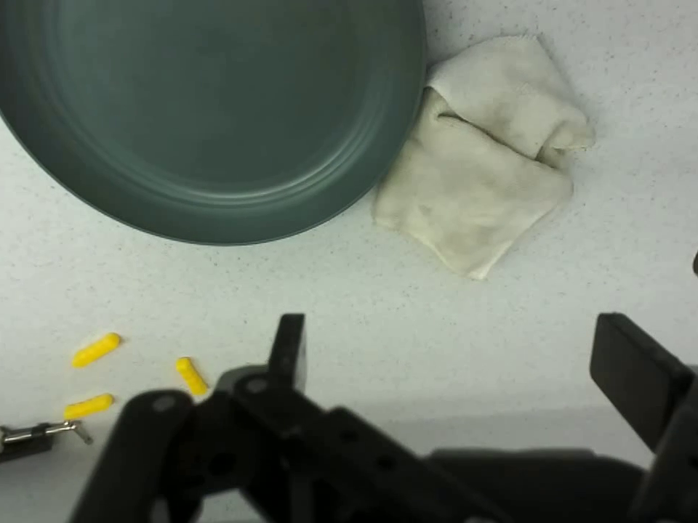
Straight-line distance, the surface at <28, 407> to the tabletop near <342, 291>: 358 millimeters.
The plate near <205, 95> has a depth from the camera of 345 millimeters.
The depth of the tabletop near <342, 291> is 486 millimeters.
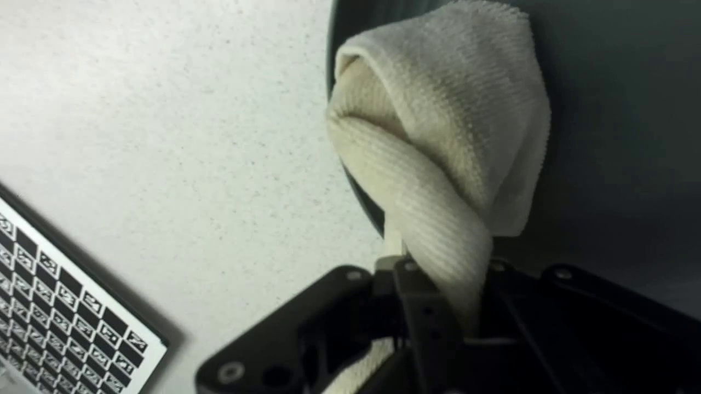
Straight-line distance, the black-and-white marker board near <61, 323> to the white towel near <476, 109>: 538 millimeters.
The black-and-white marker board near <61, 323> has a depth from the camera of 471 millimeters.
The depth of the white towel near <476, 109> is 138 millimeters.
